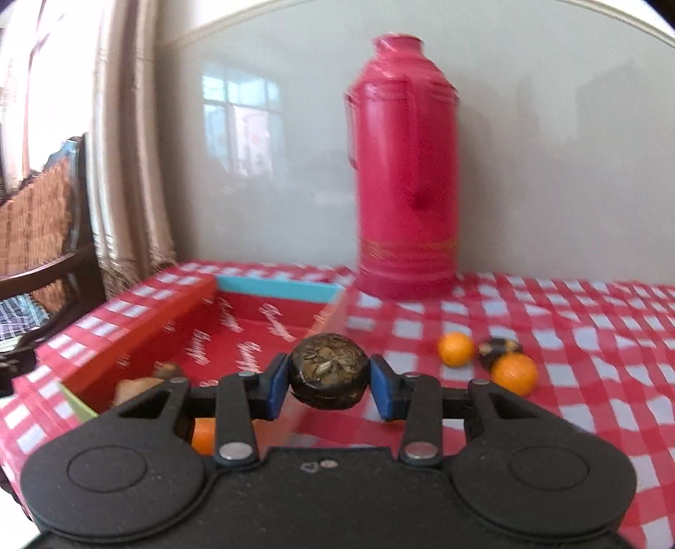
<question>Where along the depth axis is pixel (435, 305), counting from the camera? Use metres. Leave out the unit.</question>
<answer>0.393</answer>
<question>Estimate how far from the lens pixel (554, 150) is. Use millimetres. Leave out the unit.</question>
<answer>388</answer>
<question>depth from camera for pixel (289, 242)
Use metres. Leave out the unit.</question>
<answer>0.616</answer>
